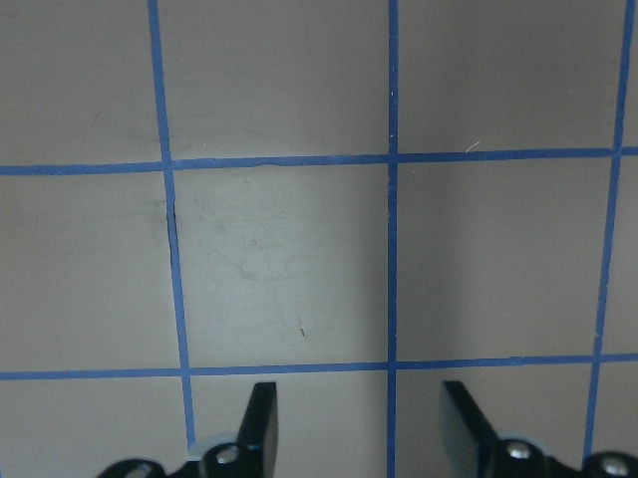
**the depth at the surface at 445,234? In millimetres, please.**
509

**Length of the straight line joining the surface at 563,327 and the surface at 486,337? In millimetres, please.**
89

**What's the distance from my viewpoint to the surface at 296,155? In millimetres, please.**
491

**In this picture, how far from the camera is the surface at 42,161? In millimetres, please.**
489

**Distance of the surface at 79,229 from the lens? In millimetres, please.**
503

